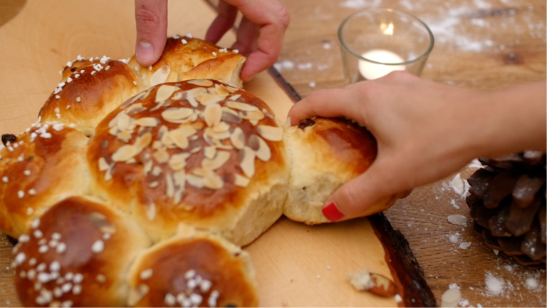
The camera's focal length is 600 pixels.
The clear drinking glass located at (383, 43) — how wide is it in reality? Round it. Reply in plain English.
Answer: My estimate is 6 centimeters.
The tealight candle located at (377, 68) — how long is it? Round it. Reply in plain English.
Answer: About 4 centimeters.
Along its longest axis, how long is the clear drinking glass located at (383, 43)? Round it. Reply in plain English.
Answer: Roughly 9 centimeters at its longest.
